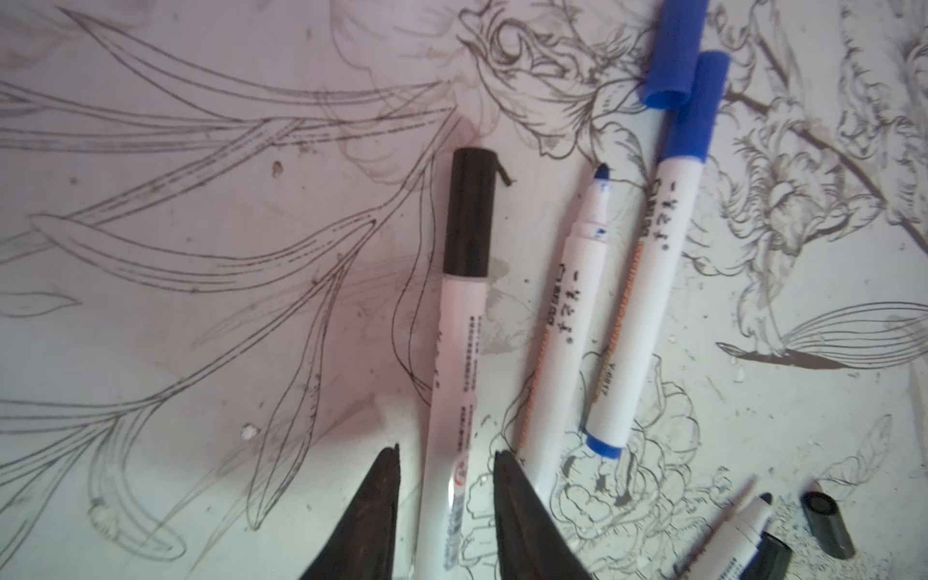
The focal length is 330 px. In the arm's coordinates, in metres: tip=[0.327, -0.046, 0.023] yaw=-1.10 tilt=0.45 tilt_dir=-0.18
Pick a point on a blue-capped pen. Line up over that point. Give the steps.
Blue-capped pen: pixel (647, 281)
Spot straight below the gripper: (434, 451)
Offset right in the image: about 0.078 m
Offset up in the image: about 0.049 m
Image right, in the arm's axes = (cos(yaw), sin(yaw)) = (cos(-1.10), sin(-1.10)) = (0.454, -0.891)
Image up, in the arm's axes = (-sin(yaw), cos(yaw)) = (0.891, 0.454)
Move = offset right * image right + offset up * image up = 0.078 * (0.454, -0.891) + 0.049 * (0.891, 0.454) = (0.079, -0.047) m
New position = tip + move = (0.327, -0.046) + (0.079, -0.047) = (0.406, -0.093) m
Distance to move = sqrt(0.079^2 + (-0.047)^2) = 0.092 m
Lined up to begin with (within 0.02 m)? 0.092 >= 0.02, so no
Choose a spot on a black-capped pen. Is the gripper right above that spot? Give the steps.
Black-capped pen: pixel (454, 362)
Spot straight below the gripper: (434, 451)
Offset right in the image: about 0.006 m
Offset up in the image: about 0.027 m
Image right, in the arm's axes = (cos(yaw), sin(yaw)) = (cos(-1.10), sin(-1.10)) = (0.454, -0.891)
Image up, in the arm's axes = (-sin(yaw), cos(yaw)) = (0.891, 0.454)
Move = offset right * image right + offset up * image up = 0.006 * (0.454, -0.891) + 0.027 * (0.891, 0.454) = (0.027, 0.007) m
New position = tip + move = (0.327, -0.046) + (0.027, 0.007) = (0.354, -0.039) m
Distance to move = sqrt(0.027^2 + 0.007^2) = 0.028 m
Lined up (within 0.02 m)? 0.028 >= 0.02, so no
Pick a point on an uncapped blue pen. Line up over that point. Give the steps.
Uncapped blue pen: pixel (557, 342)
Spot straight below the gripper: (434, 451)
Offset right in the image: about 0.043 m
Offset up in the image: about 0.031 m
Image right, in the arm's axes = (cos(yaw), sin(yaw)) = (cos(-1.10), sin(-1.10)) = (0.454, -0.891)
Image up, in the arm's axes = (-sin(yaw), cos(yaw)) = (0.891, 0.454)
Move = offset right * image right + offset up * image up = 0.043 * (0.454, -0.891) + 0.031 * (0.891, 0.454) = (0.047, -0.024) m
New position = tip + move = (0.327, -0.046) + (0.047, -0.024) = (0.374, -0.070) m
Distance to move = sqrt(0.047^2 + (-0.024)^2) = 0.053 m
Lined up to begin with (within 0.02 m)? 0.053 >= 0.02, so no
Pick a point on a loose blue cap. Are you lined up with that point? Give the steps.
Loose blue cap: pixel (672, 49)
Spot straight below the gripper: (434, 451)
Offset right in the image: about 0.079 m
Offset up in the image: about 0.120 m
Image right, in the arm's axes = (cos(yaw), sin(yaw)) = (cos(-1.10), sin(-1.10)) = (0.454, -0.891)
Image up, in the arm's axes = (-sin(yaw), cos(yaw)) = (0.891, 0.454)
Move = offset right * image right + offset up * image up = 0.079 * (0.454, -0.891) + 0.120 * (0.891, 0.454) = (0.143, -0.016) m
New position = tip + move = (0.327, -0.046) + (0.143, -0.016) = (0.470, -0.062) m
Distance to move = sqrt(0.143^2 + (-0.016)^2) = 0.144 m
Lined up (within 0.02 m)? 0.144 >= 0.02, so no
